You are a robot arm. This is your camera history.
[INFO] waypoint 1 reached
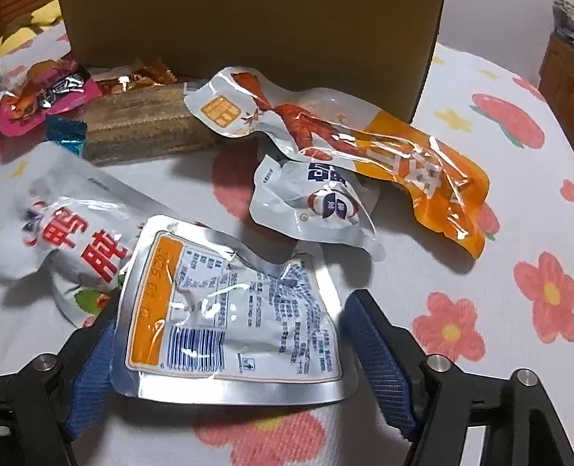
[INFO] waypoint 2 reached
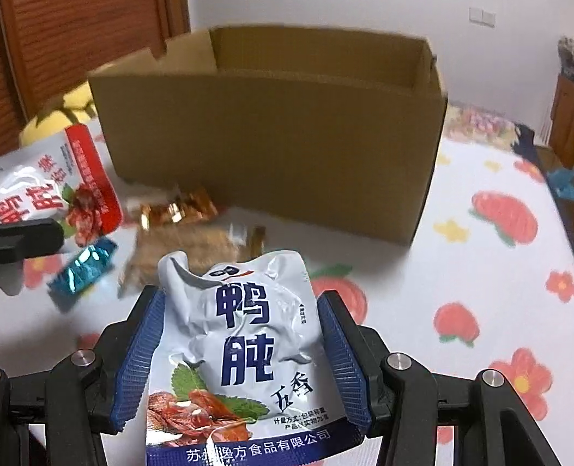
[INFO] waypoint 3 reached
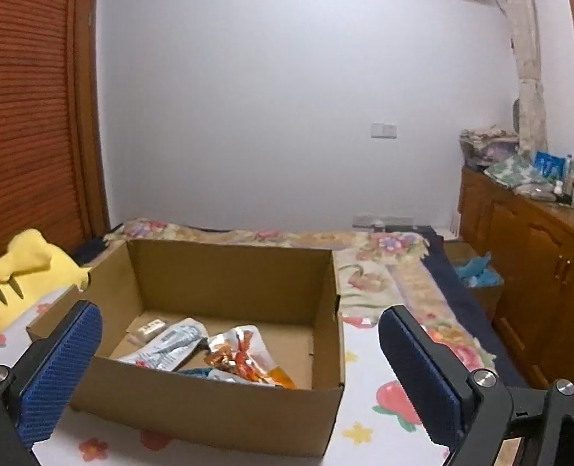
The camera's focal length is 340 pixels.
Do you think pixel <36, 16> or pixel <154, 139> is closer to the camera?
pixel <36, 16>
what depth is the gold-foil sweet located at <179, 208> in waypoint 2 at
26.9 centimetres
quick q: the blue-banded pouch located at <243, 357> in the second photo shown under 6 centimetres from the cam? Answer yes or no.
no
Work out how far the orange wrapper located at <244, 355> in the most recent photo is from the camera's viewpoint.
39.6 centimetres
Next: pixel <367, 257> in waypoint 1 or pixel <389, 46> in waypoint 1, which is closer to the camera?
pixel <367, 257> in waypoint 1
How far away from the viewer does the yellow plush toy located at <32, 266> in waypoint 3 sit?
64.9 centimetres
